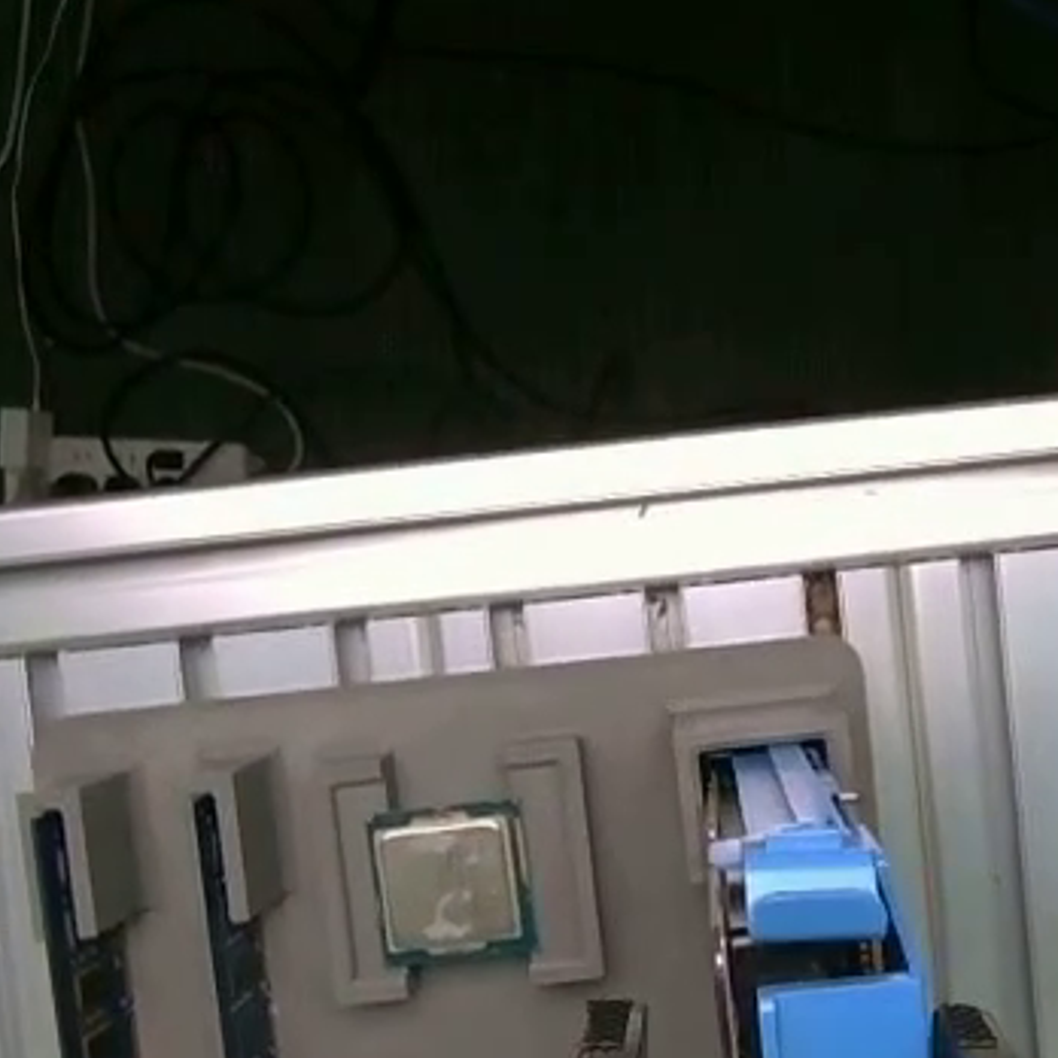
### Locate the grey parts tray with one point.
658,712

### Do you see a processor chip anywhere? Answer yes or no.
yes

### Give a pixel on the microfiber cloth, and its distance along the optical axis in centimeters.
I can't see the microfiber cloth here.

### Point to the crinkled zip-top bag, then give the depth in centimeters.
I can't find the crinkled zip-top bag in this picture.

